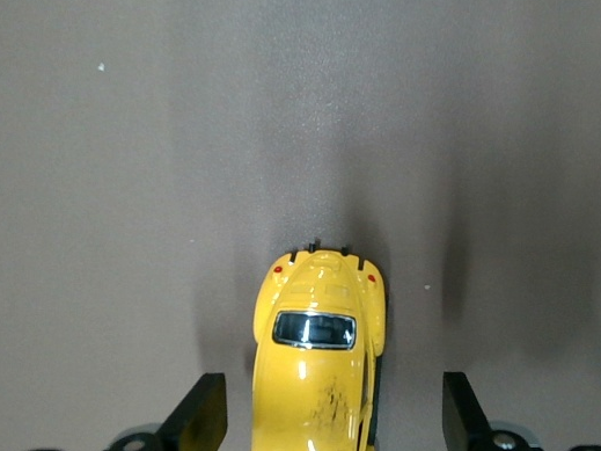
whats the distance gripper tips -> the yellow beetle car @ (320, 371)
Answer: 1.3 in
